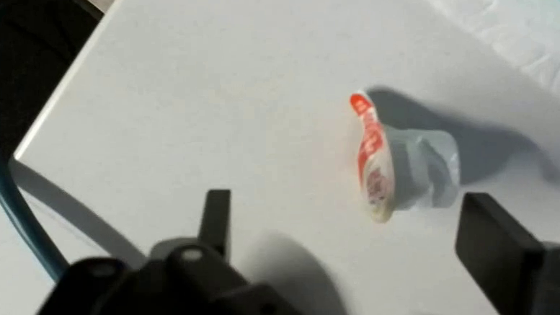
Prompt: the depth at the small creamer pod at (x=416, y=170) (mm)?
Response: 173 millimetres

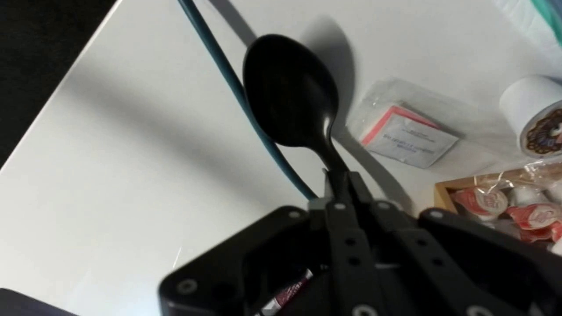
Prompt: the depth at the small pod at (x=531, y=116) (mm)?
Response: 212 millimetres

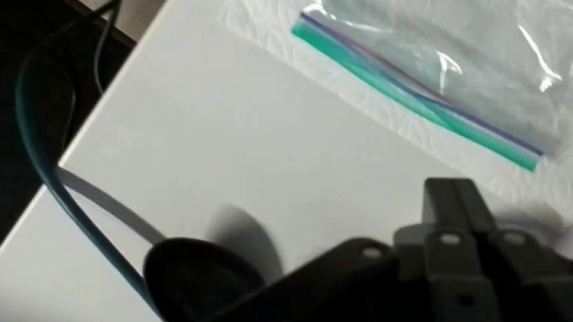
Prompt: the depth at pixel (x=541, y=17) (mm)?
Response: 332 millimetres

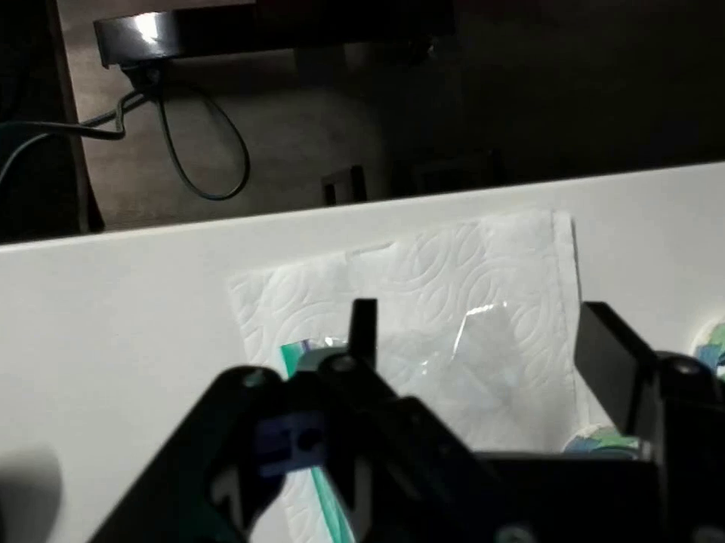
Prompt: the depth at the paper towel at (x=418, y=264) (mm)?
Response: 296 millimetres

